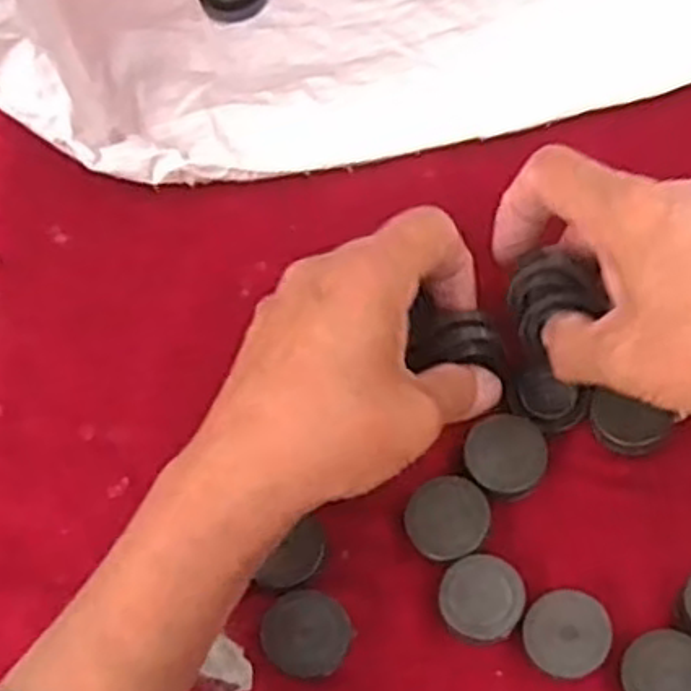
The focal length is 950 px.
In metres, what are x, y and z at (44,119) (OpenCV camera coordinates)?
(-0.123, -0.091, 0.434)

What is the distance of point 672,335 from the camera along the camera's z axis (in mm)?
304

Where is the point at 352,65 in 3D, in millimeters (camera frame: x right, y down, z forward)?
(5, -123, 456)

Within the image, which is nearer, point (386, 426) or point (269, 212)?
point (386, 426)

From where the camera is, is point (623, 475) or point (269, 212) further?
point (269, 212)

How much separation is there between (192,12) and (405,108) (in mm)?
123

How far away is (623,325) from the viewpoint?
0.320 m

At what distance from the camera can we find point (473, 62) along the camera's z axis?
1.463 feet

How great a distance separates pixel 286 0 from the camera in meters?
0.492

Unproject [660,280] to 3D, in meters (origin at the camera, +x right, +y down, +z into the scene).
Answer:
(0.103, -0.021, 0.306)

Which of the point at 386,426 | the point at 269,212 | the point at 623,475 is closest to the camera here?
the point at 386,426

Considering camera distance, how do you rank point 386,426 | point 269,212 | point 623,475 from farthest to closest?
1. point 269,212
2. point 623,475
3. point 386,426

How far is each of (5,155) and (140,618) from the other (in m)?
0.273

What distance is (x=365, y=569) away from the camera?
14.81 inches

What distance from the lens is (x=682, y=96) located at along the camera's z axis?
0.440 metres

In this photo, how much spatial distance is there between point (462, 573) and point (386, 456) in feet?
0.212

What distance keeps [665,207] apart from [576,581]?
0.490 feet

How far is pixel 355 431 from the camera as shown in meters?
0.314

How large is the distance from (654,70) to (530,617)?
0.253m

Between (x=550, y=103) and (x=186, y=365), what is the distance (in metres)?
0.198

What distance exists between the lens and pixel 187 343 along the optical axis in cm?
42.9

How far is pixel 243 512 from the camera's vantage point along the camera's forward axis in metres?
0.294
